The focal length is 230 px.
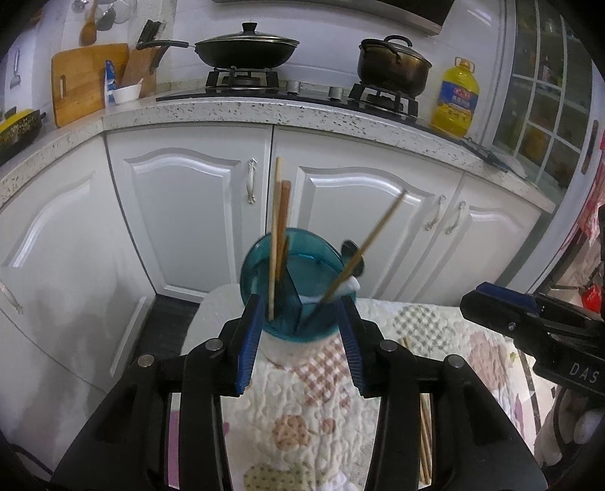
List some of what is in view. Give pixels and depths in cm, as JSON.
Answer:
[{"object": "quilted cloth", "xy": [303, 408], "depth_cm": 23.8}]

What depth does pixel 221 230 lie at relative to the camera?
58.7cm

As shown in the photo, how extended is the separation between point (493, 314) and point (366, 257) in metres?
0.54

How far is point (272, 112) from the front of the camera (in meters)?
0.37

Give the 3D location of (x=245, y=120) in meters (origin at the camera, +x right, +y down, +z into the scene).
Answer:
(-0.100, -0.234, 0.379)

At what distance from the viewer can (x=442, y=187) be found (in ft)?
1.52

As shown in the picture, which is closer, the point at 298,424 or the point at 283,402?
the point at 298,424

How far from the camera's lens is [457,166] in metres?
0.40

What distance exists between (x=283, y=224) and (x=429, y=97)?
38.57 inches

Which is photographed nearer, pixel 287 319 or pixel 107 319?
pixel 287 319

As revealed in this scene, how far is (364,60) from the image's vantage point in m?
0.49

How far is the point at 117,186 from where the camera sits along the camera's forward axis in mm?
492

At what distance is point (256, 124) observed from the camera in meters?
0.40

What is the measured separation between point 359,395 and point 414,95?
0.76m

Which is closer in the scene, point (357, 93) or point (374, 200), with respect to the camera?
point (374, 200)

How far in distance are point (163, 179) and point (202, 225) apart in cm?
16.2

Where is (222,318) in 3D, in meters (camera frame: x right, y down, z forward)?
(-0.115, 0.108, 0.324)

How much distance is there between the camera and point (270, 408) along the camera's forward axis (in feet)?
0.77
